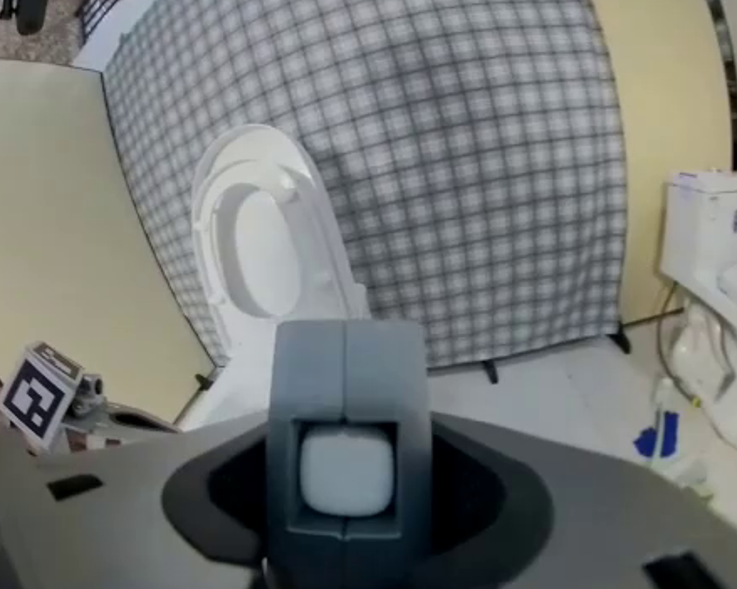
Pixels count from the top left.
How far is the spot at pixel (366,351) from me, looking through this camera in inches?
3.2

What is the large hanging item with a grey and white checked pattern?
A plaid cloth or curtain

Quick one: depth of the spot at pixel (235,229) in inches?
22.4

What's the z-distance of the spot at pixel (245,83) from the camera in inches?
21.7

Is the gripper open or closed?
The gripper looks closed, with its jaws meeting in the middle.

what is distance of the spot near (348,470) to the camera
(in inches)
2.7

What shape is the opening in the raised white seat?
The opening is oval.

